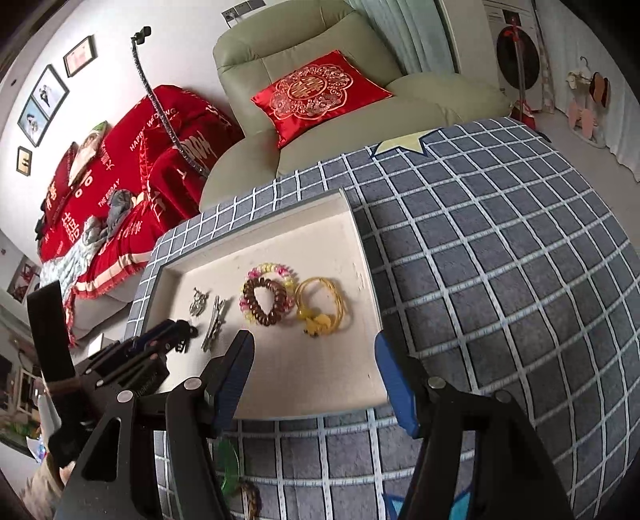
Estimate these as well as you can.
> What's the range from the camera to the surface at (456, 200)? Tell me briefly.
The distance from the camera to the surface at (456, 200) is 222mm.
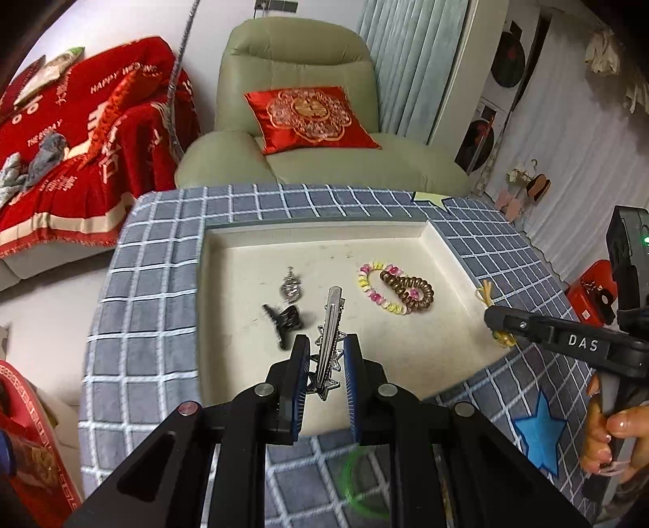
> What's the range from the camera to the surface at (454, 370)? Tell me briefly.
The distance from the camera to the surface at (454, 370) is 215mm.
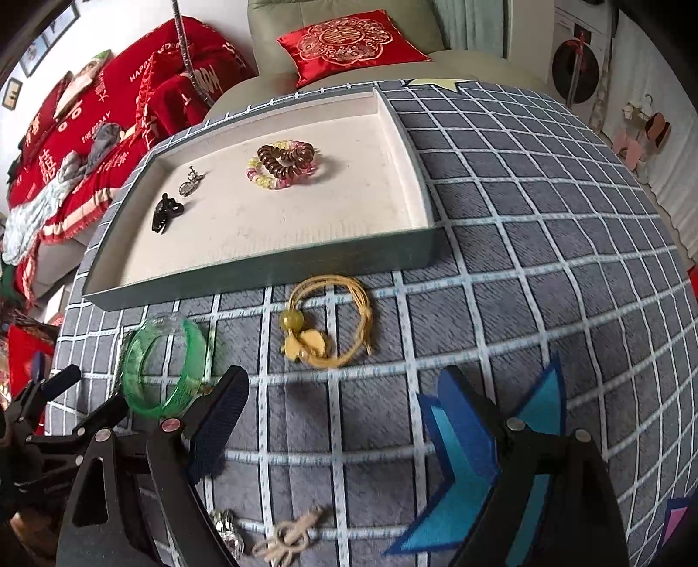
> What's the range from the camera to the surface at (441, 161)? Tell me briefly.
The distance from the camera to the surface at (441, 161) is 192mm.
